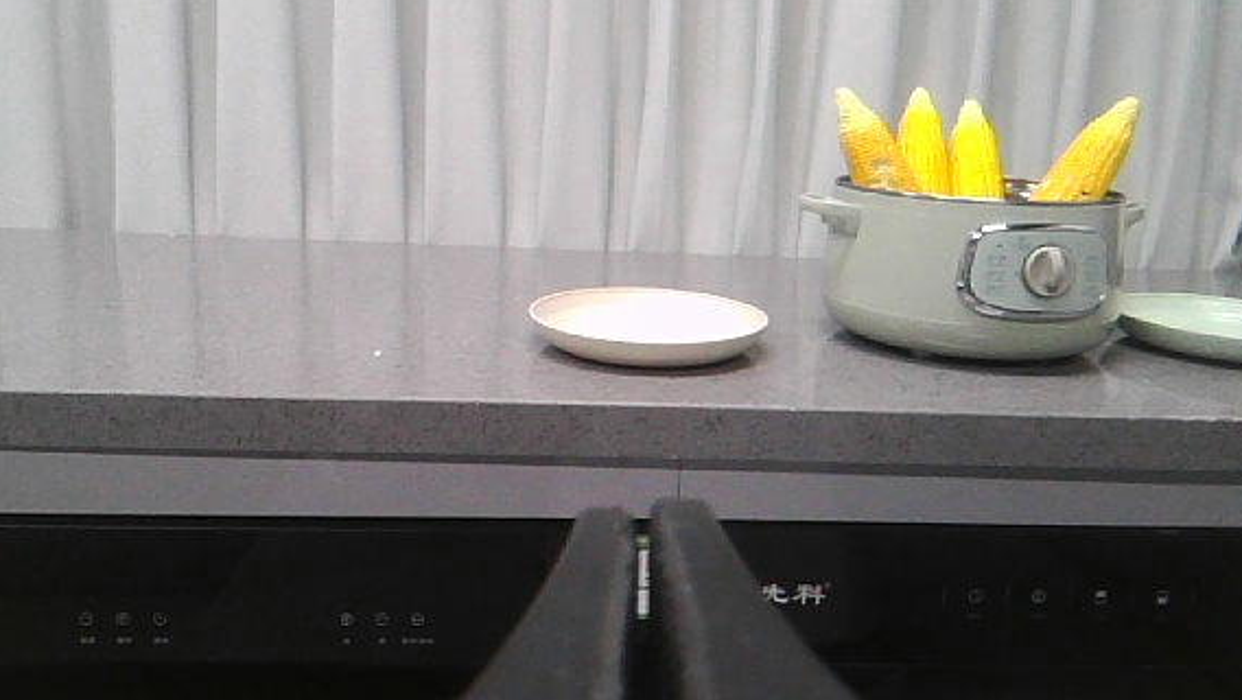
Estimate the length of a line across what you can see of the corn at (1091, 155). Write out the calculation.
True size ≈ 4.4 cm
Edge pixels: (1074, 141), (1115, 174)
Size in pixels = √((1115 - 1074)² + (174 - 141)²) = 53 px
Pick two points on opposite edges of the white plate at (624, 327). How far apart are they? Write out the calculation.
True size ≈ 17.5 cm
Edge pixels: (539, 327), (766, 327)
Size in pixels = 766 - 539 = 227 px
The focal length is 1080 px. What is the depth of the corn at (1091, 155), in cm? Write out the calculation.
Distance from the camera = focal length × true size / size in pixels = 1080 × 4.4 / 53 = 89.7 cm
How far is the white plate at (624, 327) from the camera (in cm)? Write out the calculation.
Distance from the camera = focal length × true size / size in pixels = 1080 × 17.5 / 227 = 83.3 cm
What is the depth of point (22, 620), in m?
0.73
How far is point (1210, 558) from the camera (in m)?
0.78
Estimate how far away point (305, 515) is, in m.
0.72
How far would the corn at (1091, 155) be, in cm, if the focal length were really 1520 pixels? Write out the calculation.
Distance from the camera = focal length × true size / size in pixels = 1520 × 4.4 / 53 = 126.2 cm
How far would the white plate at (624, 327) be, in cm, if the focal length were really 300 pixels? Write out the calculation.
Distance from the camera = focal length × true size / size in pixels = 300 × 17.5 / 227 = 23.1 cm
